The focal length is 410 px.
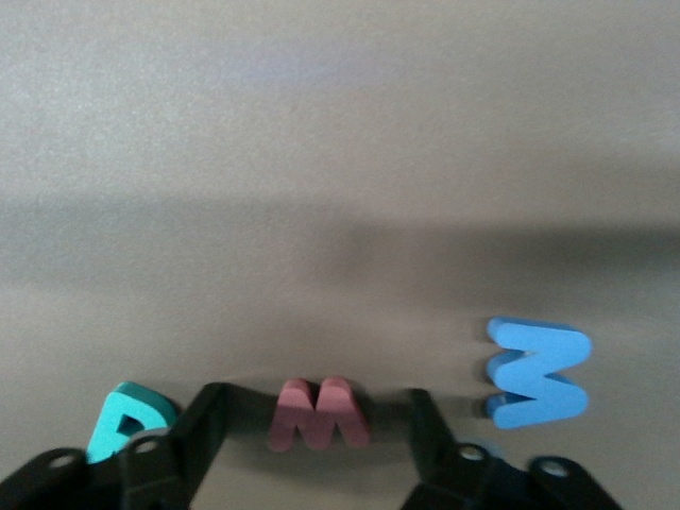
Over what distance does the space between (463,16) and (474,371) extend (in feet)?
0.379

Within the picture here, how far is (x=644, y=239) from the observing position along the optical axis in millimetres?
135

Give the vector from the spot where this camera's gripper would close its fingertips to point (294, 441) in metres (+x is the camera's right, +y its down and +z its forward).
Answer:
(-0.008, 0.005, -0.012)

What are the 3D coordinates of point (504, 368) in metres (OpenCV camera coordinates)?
(0.053, 0.036, 0.136)

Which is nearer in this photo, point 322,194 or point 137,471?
point 137,471

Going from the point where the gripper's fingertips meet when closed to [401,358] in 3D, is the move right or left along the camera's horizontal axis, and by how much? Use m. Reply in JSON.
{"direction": "right", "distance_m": 0.031}

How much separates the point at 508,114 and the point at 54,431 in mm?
198

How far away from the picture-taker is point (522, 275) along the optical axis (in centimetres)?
13.8

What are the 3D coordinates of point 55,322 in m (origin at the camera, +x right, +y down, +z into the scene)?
(-0.103, 0.023, 0.146)

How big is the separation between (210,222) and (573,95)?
12.3cm

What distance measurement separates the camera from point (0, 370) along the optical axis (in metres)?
0.151

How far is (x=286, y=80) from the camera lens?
0.129m

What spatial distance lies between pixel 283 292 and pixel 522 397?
9.0 cm

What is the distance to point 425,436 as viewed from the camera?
127mm

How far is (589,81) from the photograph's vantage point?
0.414ft

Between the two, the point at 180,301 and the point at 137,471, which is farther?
the point at 180,301

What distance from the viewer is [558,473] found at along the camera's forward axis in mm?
99

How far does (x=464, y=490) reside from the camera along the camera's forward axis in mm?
92

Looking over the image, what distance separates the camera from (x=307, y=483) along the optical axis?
0.511 feet

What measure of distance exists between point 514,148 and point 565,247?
37 millimetres

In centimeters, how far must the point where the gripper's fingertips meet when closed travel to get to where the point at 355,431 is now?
2.7

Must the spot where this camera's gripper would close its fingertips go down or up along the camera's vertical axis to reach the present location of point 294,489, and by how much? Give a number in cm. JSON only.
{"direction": "down", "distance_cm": 2.6}

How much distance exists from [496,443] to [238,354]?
10.0 cm

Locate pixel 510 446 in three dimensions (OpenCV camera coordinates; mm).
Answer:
(62, 69, 150)
